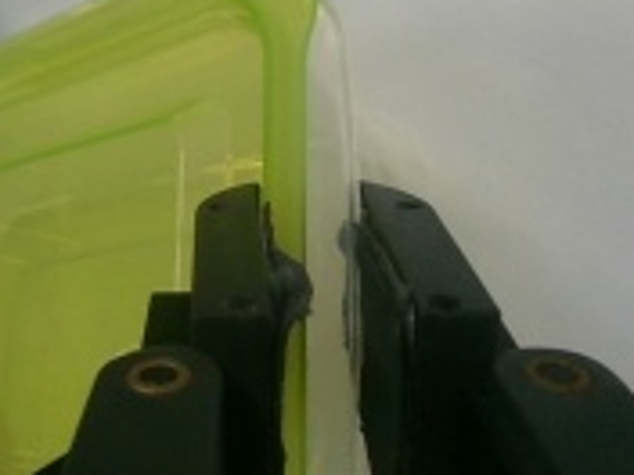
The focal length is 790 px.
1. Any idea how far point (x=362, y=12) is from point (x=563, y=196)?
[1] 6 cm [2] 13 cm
1
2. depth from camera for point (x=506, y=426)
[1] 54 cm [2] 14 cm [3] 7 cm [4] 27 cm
3
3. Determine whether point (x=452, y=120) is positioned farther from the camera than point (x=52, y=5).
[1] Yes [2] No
2
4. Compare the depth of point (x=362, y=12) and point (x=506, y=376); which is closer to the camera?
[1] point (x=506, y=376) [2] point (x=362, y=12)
1
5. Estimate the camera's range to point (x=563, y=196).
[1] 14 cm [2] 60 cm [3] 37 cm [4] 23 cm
1
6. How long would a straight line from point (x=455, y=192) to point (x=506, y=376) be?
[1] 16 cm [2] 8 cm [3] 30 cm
2
